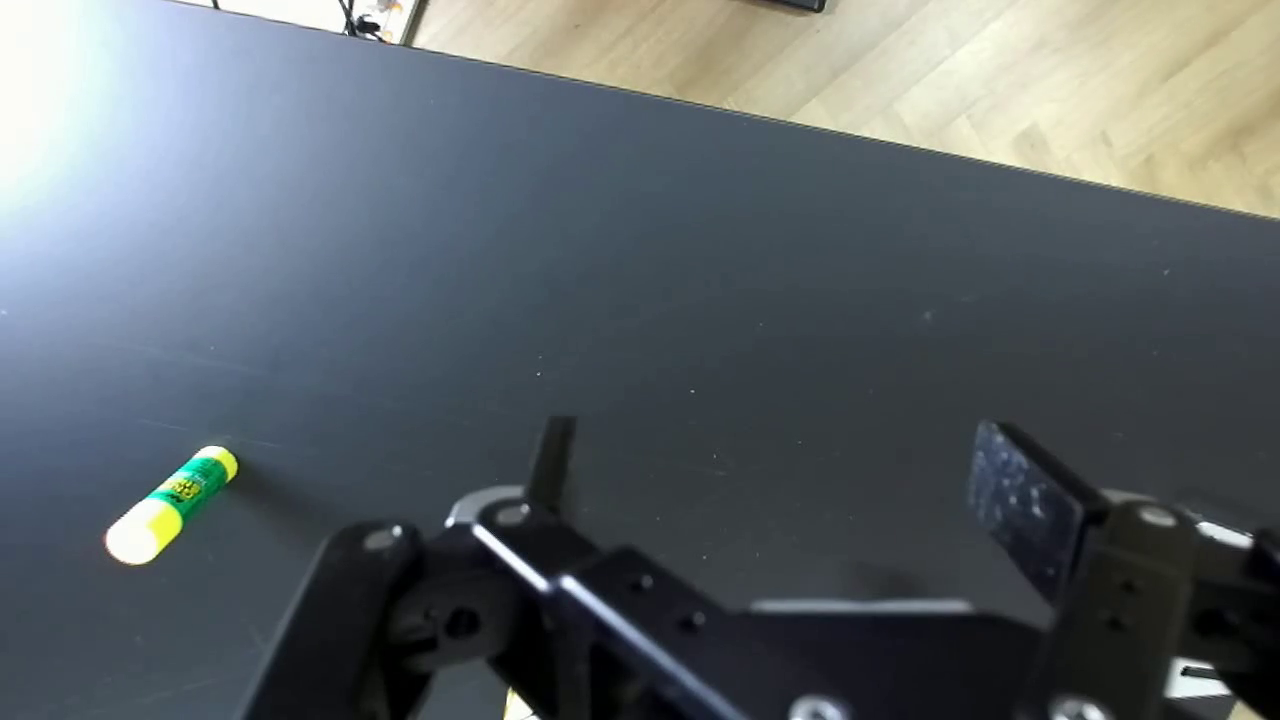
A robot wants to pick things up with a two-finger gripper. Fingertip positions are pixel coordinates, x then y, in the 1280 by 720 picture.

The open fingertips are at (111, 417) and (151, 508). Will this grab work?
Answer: No

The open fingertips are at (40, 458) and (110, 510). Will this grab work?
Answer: No

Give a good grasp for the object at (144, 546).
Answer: [[124, 494], [189, 543]]

